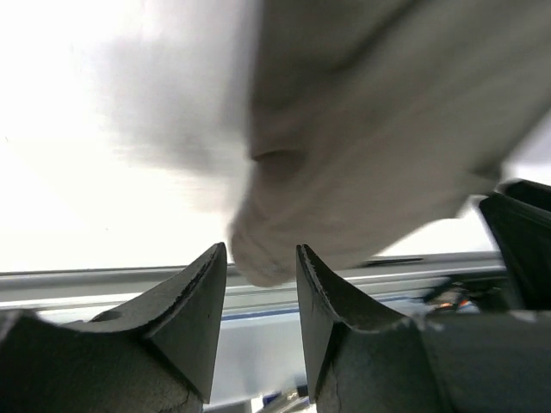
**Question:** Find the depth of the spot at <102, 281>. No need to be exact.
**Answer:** 9 inches.

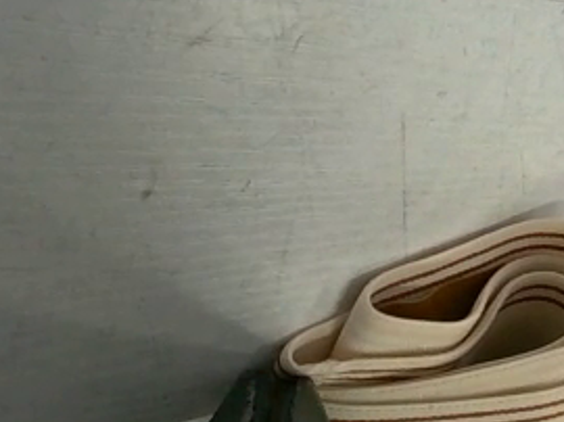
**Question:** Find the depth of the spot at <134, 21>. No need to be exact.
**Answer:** 3 inches.

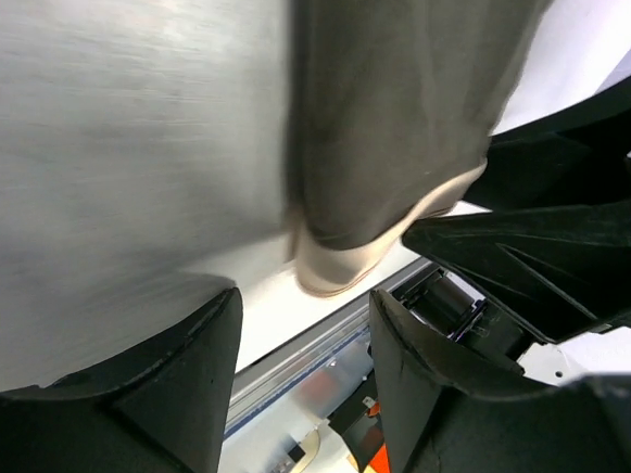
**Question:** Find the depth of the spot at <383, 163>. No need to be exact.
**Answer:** 5 inches.

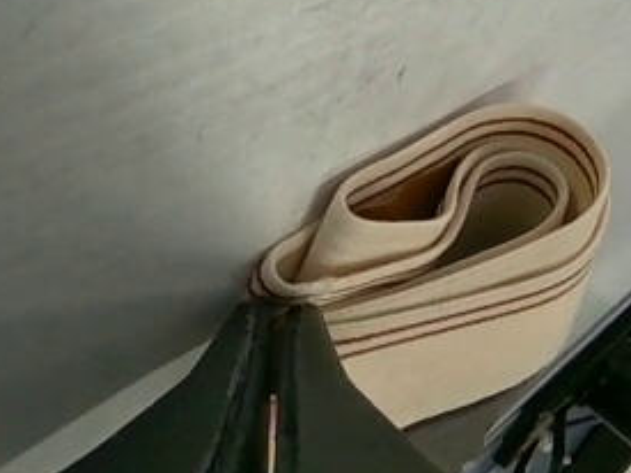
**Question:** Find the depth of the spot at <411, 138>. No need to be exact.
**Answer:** 6 inches.

